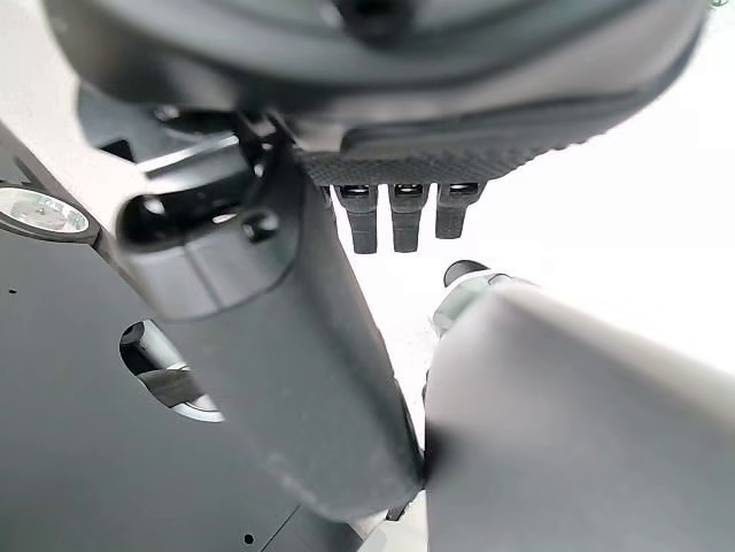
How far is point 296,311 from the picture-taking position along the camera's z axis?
6.4 centimetres

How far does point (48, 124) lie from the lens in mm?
696

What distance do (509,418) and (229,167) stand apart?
10.4 centimetres

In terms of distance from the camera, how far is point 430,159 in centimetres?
7.6

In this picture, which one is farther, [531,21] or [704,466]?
[704,466]

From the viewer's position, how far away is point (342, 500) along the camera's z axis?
0.09m

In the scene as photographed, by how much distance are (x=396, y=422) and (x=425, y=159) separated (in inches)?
2.54

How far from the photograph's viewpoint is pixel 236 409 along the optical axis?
0.233ft

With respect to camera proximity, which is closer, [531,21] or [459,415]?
[531,21]

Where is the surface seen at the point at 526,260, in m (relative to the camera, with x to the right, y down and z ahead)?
(0.224, -0.035, 0.481)

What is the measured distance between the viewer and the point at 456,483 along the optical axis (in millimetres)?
98

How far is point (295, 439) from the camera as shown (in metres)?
0.07

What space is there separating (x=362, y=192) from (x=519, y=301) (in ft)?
0.29

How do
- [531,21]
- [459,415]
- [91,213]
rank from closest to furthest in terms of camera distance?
[531,21] → [459,415] → [91,213]

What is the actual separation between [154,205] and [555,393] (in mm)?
115

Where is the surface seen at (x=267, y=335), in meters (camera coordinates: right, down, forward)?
(-0.018, 0.009, 0.063)

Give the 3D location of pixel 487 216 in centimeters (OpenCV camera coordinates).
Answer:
(17.2, -9.7, 48.7)

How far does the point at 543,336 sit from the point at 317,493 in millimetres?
94

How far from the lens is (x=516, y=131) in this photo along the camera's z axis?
0.06 m

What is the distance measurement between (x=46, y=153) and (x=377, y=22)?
0.95m

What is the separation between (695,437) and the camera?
7.4 centimetres

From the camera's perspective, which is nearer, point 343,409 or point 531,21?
point 531,21

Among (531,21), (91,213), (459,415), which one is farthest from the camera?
(91,213)
